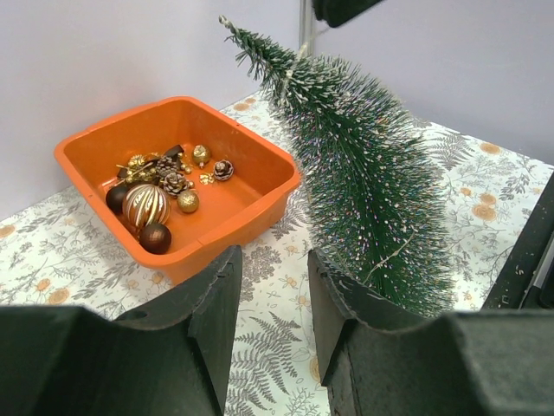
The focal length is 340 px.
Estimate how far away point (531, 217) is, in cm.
59.2
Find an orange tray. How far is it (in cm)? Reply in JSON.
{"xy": [166, 129], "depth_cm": 70.5}
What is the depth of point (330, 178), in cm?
21.0
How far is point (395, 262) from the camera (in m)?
0.233
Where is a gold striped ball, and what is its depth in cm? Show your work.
Location: (147, 205)
Edge pixels: (122, 212), (169, 199)
Size in the image = √((169 − 122)² + (212 − 199)²) = 49 px
Physical size ≈ 7.5 cm
Distance = focal length × physical size ÷ size in the image = 340 × 7.5 ÷ 49 = 52.0 cm
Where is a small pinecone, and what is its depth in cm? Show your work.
Location: (176, 184)
Edge pixels: (166, 175), (182, 191)
Size in the image = √((182 − 166)² + (191 − 175)²) = 23 px
Physical size ≈ 4.1 cm
Distance = focal length × physical size ÷ size in the image = 340 × 4.1 ÷ 23 = 60.6 cm
